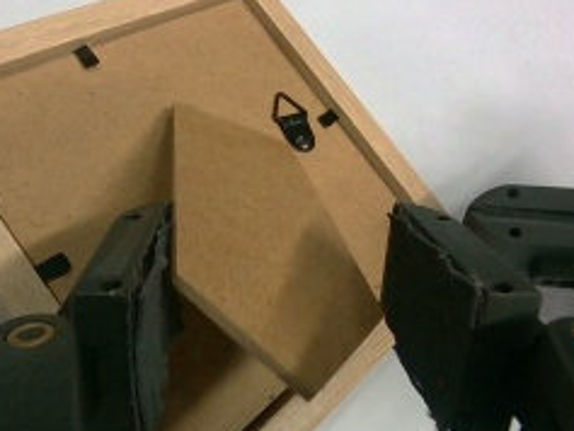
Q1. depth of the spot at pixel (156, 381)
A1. roughly 7.5 centimetres

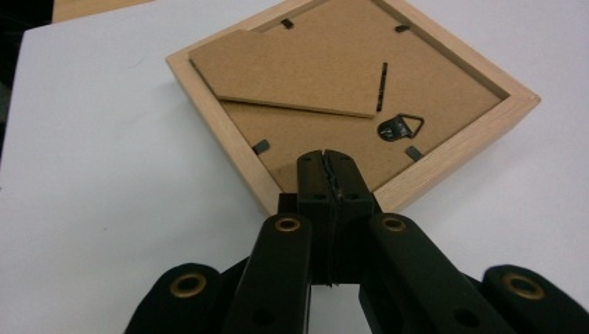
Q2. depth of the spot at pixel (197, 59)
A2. roughly 14.4 centimetres

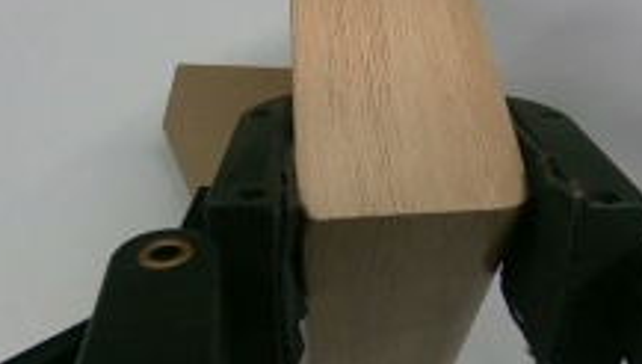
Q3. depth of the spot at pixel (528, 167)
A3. roughly 7.4 centimetres

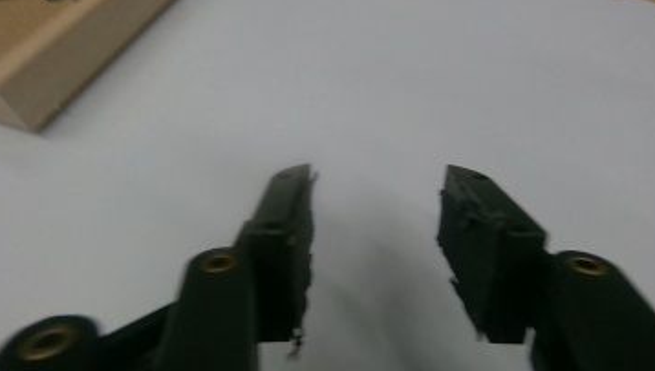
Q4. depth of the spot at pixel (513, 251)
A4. roughly 7.0 centimetres

